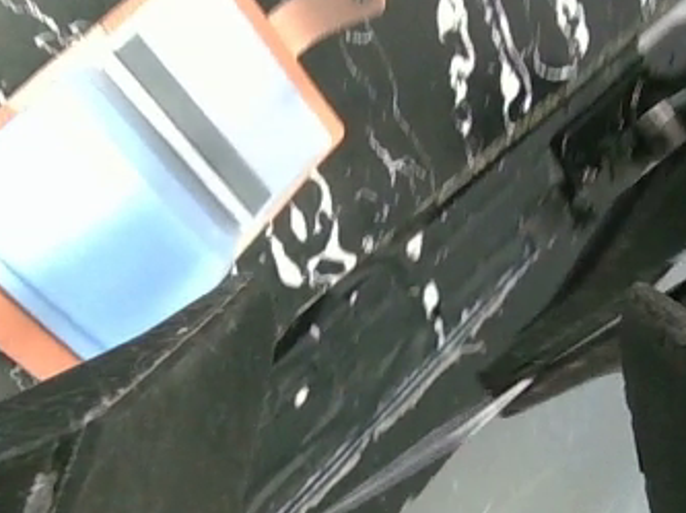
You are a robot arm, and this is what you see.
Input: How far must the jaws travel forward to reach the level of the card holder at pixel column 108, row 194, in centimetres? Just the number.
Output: 9.8
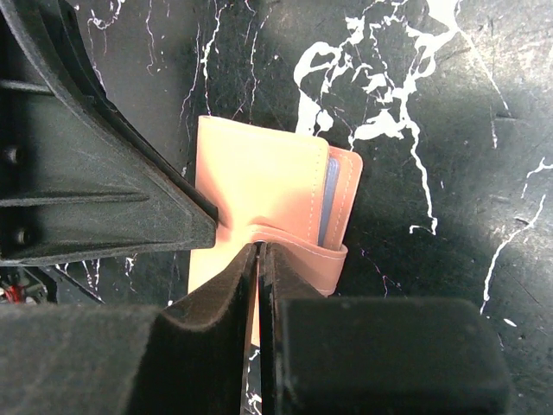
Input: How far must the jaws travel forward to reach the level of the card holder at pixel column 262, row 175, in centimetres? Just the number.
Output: 2.5
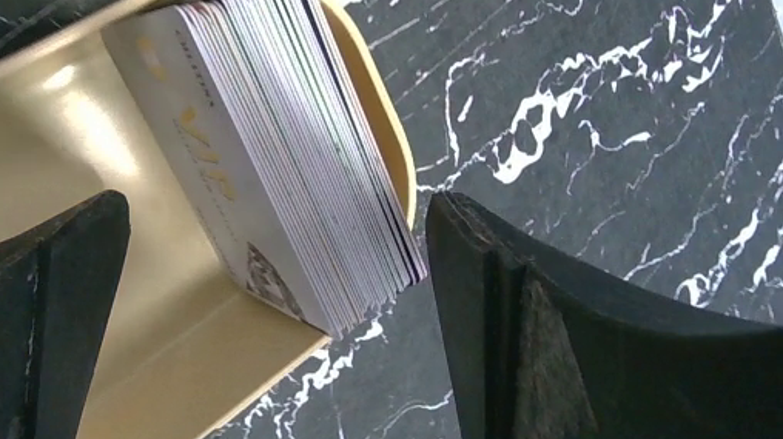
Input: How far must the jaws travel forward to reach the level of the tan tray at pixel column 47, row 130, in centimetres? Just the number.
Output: 2.3
